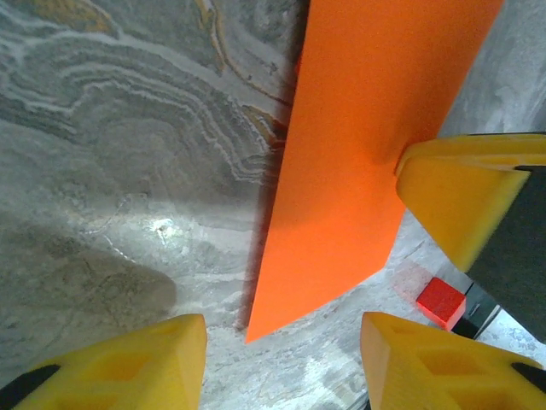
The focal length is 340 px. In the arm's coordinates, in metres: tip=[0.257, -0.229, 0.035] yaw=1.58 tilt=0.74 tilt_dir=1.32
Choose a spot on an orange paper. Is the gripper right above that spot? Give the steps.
Orange paper: pixel (386, 64)
Going straight down, the gripper lands at: (233, 282)
Offset right in the image ≈ 0.061 m
Offset up in the image ≈ 0.057 m
Image right, in the arm's axes = (cos(yaw), sin(yaw)) = (cos(1.58), sin(1.58)) = (-0.009, 1.000)
Image up, in the arm's axes = (-sin(yaw), cos(yaw)) = (-1.000, -0.009)
Move = offset right × image right + offset up × image up = 0.061 × (-0.009, 1.000) + 0.057 × (-1.000, -0.009) = (-0.058, 0.060) m
Goal = tip + move = (0.257, -0.229) + (-0.058, 0.060) = (0.199, -0.169) m
Length of the move = √((-0.058)² + 0.060²) = 0.083 m
Lined up (within 0.02 m)? 0.083 ≥ 0.02, so no
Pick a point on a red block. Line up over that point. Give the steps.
Red block: pixel (440, 302)
Going straight down, the gripper lands at: (233, 282)
Offset right in the image ≈ 0.192 m
Offset up in the image ≈ -0.156 m
Image right, in the arm's axes = (cos(yaw), sin(yaw)) = (cos(1.58), sin(1.58)) = (-0.009, 1.000)
Image up, in the arm's axes = (-sin(yaw), cos(yaw)) = (-1.000, -0.009)
Move = offset right × image right + offset up × image up = 0.192 × (-0.009, 1.000) + (-0.156) × (-1.000, -0.009) = (0.154, 0.193) m
Goal = tip + move = (0.257, -0.229) + (0.154, 0.193) = (0.411, -0.036) m
Length of the move = √(0.154² + 0.193²) = 0.247 m
Lined up before moving (within 0.02 m)? 0.247 ≥ 0.02, so no
